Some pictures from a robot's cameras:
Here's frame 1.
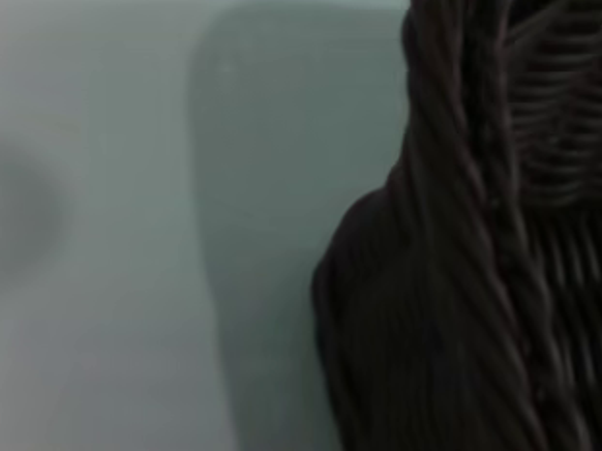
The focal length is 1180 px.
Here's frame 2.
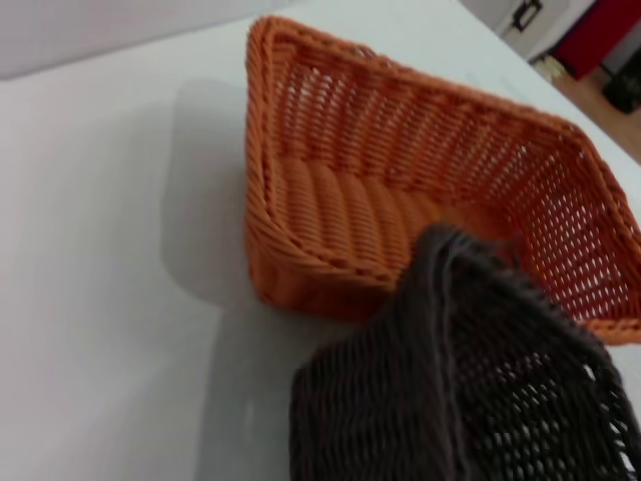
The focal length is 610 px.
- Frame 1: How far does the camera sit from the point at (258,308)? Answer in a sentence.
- The image puts the point at (258,308) at a depth of 12.5 inches.
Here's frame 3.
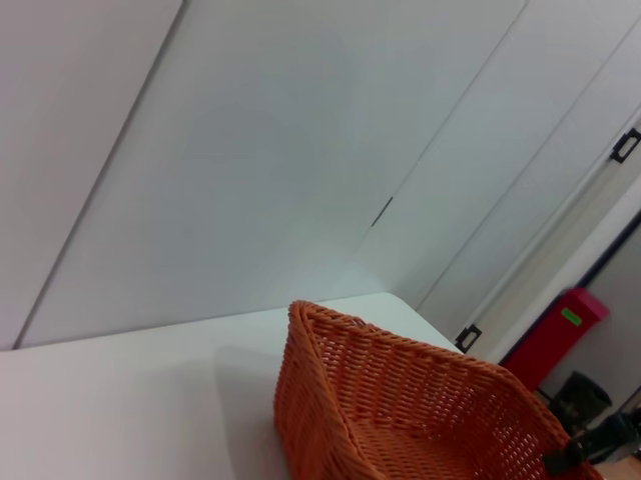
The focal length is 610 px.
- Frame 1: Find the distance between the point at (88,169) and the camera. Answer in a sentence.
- The z-distance from the camera to the point at (88,169) is 12.3 inches.
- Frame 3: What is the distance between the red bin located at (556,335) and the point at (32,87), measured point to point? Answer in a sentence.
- distance from the red bin located at (556,335) to the point at (32,87) is roughly 142.3 inches
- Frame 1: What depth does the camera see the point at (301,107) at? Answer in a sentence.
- The camera's distance to the point at (301,107) comes out to 13.6 inches.
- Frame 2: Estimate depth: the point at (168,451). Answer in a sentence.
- The camera sees the point at (168,451) at a depth of 12.7 inches.
